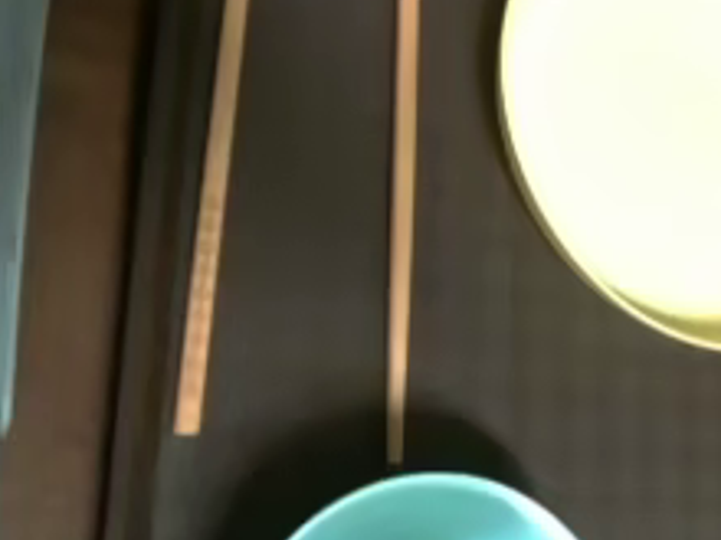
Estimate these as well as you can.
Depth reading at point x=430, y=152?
Around 36.9 centimetres.
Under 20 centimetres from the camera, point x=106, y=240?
Nope
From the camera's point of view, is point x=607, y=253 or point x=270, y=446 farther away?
My answer is point x=607, y=253.
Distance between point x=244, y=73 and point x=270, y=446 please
Looks like 12.0 centimetres.
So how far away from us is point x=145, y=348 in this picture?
Point x=145, y=348 sits about 32.3 centimetres away.
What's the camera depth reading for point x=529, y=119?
38.4 centimetres from the camera.
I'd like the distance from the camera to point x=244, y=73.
Approximately 35.2 centimetres.
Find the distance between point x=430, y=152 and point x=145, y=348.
My estimate is 11.8 centimetres.
